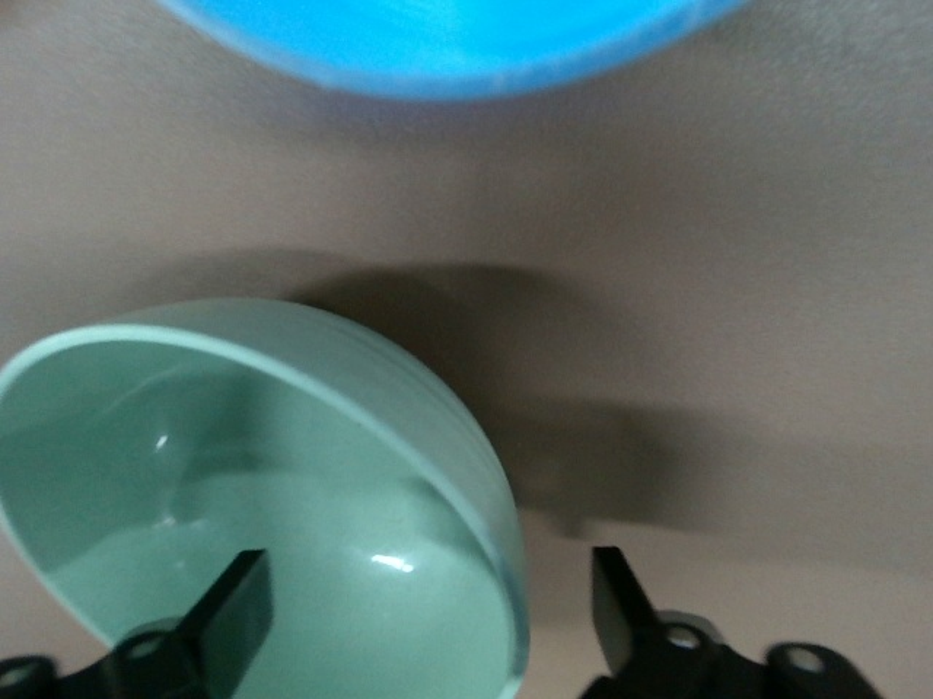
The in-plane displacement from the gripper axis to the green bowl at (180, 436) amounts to 8.0 cm left and 3.1 cm up.
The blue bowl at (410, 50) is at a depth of 12.3 cm.
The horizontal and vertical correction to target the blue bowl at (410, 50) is 0.3 cm left and 13.0 cm up.
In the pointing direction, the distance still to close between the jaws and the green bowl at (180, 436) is 1.7 cm.
